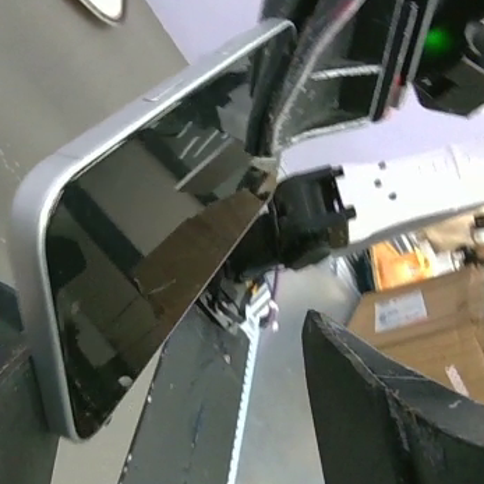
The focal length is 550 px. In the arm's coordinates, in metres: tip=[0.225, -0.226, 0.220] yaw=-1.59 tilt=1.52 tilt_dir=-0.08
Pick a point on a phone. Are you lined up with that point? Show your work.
Phone: at (127, 219)
Spot straight below the gripper: (172, 332)
Error right in the picture ≈ -0.041 m
Error up in the picture ≈ 0.002 m
Picture right, in the arm's axes = (cos(yaw), sin(yaw)) = (cos(-1.59), sin(-1.59)) = (-0.019, -1.000)
Picture up, in the arm's axes = (-sin(yaw), cos(yaw)) = (1.000, -0.019)
Move = error right · picture right + error up · picture up = -0.041 · (-0.019, -1.000) + 0.002 · (1.000, -0.019) = (0.003, 0.041) m
New position = tip + move = (0.225, -0.226) + (0.003, 0.041) = (0.228, -0.185) m
Distance to move = √(0.003² + 0.041²) = 0.041 m
Lined up (within 0.02 m)? 0.041 ≥ 0.02, so no
